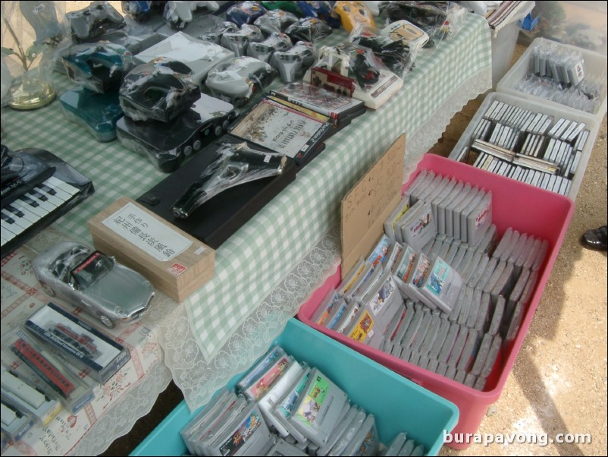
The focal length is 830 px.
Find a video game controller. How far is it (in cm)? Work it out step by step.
Location: (239, 80)
Edge pixels: (207, 86), (274, 71)
Size in pixels = √((274 - 207)² + (86 - 71)²) = 69 px
Physical size ≈ 12.7 cm
Depth = focal length × physical size / size in pixels = 830 × 12.7 / 69 = 152.8 cm
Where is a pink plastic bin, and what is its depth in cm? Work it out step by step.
Location: (506, 213)
Edge pixels: (422, 386), (524, 184)
Size in pixels = √((524 - 422)² + (386 - 184)²) = 226 px
Physical size ≈ 50.4 cm
Depth = focal length × physical size / size in pixels = 830 × 50.4 / 226 = 185.1 cm
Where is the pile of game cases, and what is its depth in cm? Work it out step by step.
Location: (287, 417)
Edge pixels: (201, 411), (421, 445)
Size in pixels = √((421 - 201)² + (445 - 411)²) = 223 px
Physical size ≈ 39.5 cm
Depth = focal length × physical size / size in pixels = 830 × 39.5 / 223 = 147.0 cm
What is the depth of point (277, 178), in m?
1.361
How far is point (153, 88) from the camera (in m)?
1.385
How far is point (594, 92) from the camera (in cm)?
241.7
